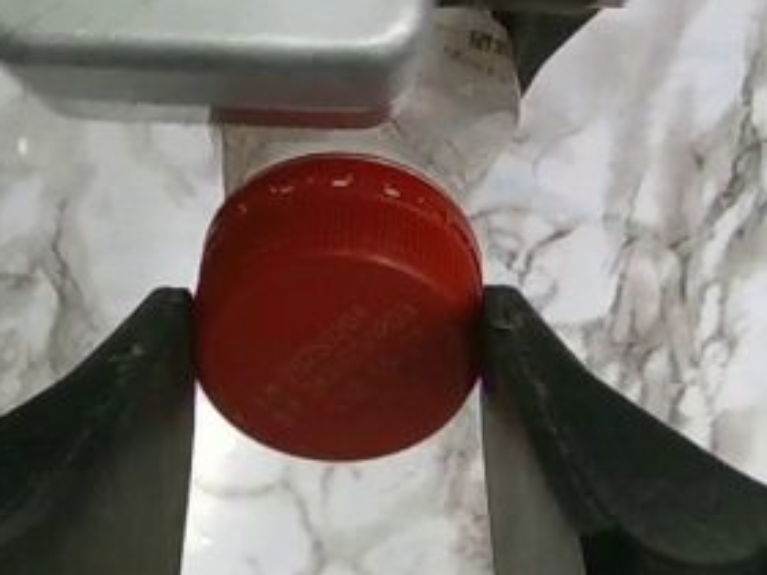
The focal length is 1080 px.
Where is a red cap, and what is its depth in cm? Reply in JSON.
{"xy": [338, 299], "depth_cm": 13.5}
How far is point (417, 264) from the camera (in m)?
0.134
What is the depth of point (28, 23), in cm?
9.0
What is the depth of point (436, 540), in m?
0.435
